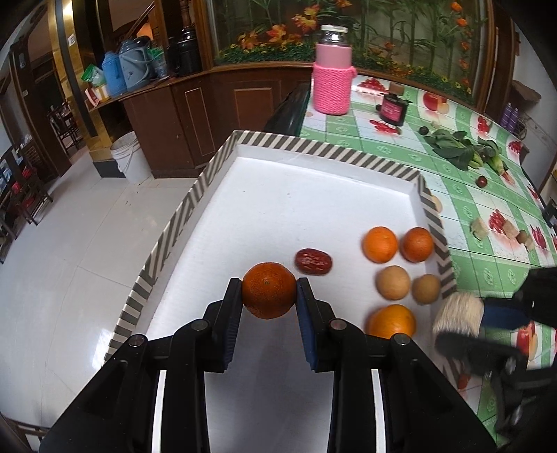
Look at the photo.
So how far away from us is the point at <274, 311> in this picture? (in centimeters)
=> About 10.9 centimeters.
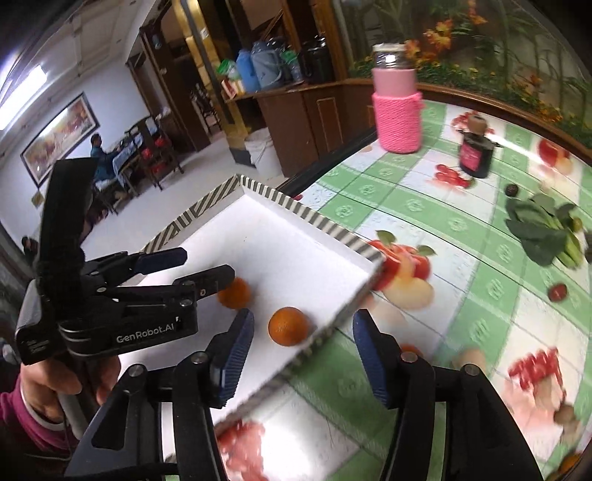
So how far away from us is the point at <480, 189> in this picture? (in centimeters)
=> About 23.9 centimeters.
